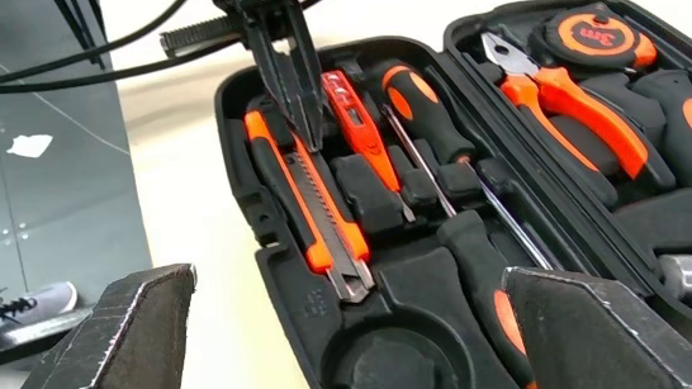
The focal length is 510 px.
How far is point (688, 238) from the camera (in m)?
0.222
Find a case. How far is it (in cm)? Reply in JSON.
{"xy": [394, 354], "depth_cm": 20.2}
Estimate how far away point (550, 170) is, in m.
0.244
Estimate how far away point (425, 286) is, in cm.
21.5
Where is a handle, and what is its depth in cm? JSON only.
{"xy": [415, 100], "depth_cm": 28.2}
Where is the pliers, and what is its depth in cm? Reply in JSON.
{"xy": [535, 88], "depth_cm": 27.7}
